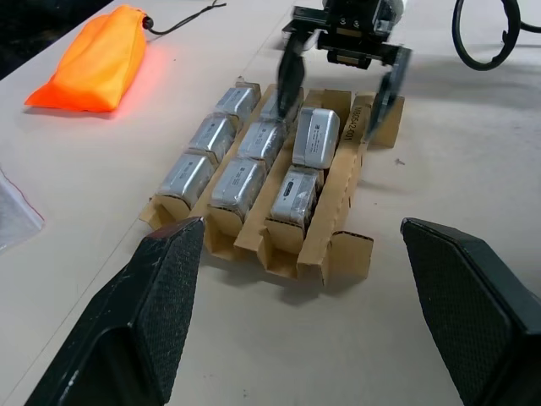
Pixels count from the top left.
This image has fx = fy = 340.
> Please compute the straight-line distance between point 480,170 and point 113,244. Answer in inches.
12.3 in
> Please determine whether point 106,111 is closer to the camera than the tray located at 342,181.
No
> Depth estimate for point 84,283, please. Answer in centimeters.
26.3 cm
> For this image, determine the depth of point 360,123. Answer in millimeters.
270 mm
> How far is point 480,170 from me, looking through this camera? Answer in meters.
0.274 m
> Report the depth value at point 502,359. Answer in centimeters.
6.0 cm
